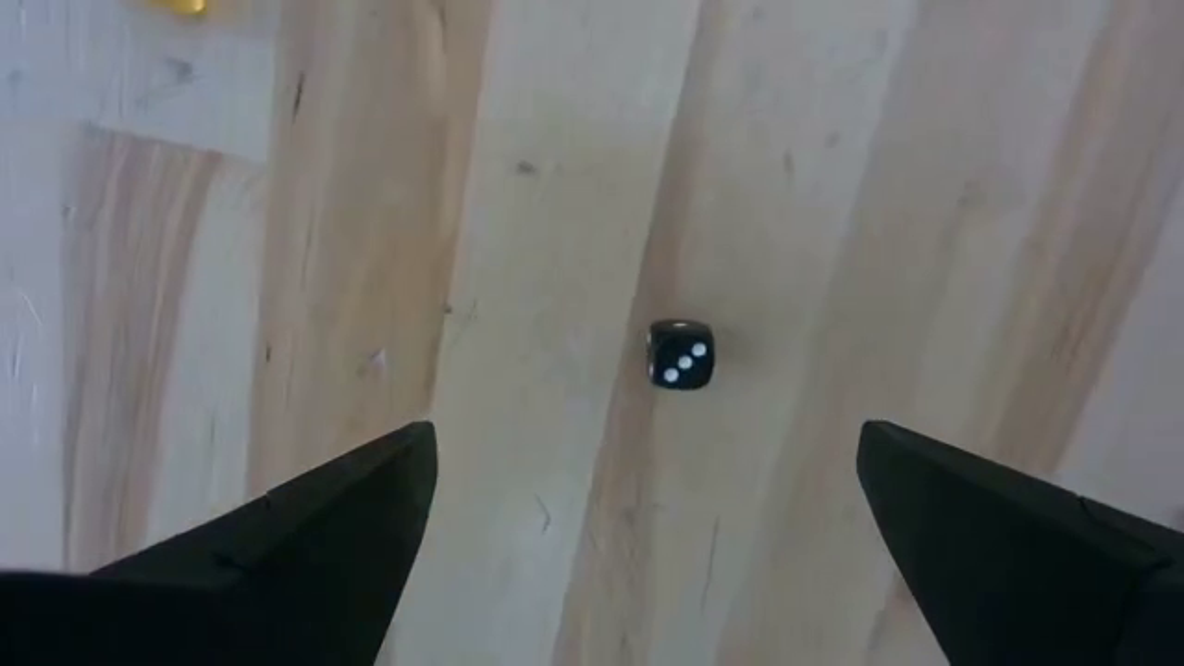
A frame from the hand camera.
<question>Judging by the image, how wide do you think the small black die is?</question>
<answer>15 millimeters.</answer>
<question>Depth reading at the small black die?</question>
<answer>135 millimeters.</answer>
